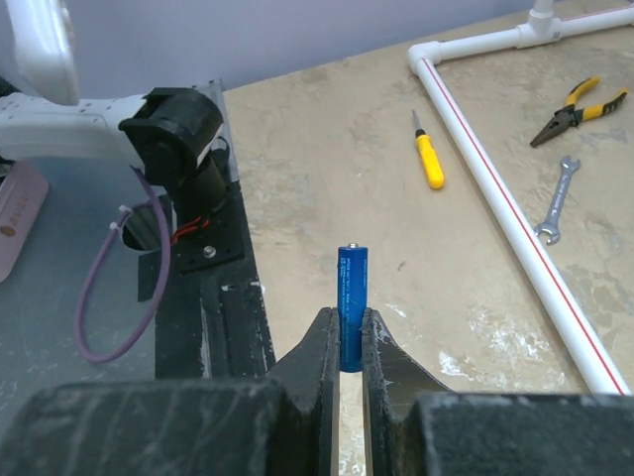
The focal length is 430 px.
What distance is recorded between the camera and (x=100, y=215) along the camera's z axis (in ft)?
1.852

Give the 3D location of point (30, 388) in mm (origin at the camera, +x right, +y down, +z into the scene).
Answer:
(-265, 139, 421)

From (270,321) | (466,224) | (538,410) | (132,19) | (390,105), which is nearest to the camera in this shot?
(538,410)

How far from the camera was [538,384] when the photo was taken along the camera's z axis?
32.5cm

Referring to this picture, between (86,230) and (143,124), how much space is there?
20.3 centimetres

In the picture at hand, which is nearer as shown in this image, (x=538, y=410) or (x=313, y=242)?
(x=538, y=410)

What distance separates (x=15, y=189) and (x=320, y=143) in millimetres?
380

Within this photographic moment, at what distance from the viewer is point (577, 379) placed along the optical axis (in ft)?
1.052

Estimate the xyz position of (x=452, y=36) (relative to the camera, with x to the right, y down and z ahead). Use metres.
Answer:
(0.228, -0.340, 0.708)

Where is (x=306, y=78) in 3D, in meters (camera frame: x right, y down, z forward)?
(-0.015, -0.253, 0.692)

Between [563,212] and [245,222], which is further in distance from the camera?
[245,222]

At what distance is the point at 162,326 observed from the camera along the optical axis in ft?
1.430

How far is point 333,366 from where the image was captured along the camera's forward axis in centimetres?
9.0

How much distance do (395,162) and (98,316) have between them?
14.58 inches

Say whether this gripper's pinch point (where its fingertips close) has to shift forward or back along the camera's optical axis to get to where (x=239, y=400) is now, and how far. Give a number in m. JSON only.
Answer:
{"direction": "back", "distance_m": 0.114}

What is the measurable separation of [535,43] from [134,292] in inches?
25.88

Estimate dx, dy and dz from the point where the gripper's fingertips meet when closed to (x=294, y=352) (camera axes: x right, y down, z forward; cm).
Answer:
(-1.8, -0.2, -4.8)

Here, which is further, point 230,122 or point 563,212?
point 230,122

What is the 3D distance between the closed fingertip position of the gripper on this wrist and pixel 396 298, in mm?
265

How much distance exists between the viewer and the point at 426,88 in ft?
1.953

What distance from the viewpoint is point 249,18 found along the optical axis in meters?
0.675

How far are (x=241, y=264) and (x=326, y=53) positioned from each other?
44.3 cm

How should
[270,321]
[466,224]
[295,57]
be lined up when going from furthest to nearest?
1. [295,57]
2. [466,224]
3. [270,321]

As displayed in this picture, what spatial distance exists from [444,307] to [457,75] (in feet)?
1.313

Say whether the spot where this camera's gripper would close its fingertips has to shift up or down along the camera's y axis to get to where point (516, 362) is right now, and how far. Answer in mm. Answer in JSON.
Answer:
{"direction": "down", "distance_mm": 75}

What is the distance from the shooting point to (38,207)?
593mm

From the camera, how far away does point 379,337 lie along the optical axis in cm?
10.9
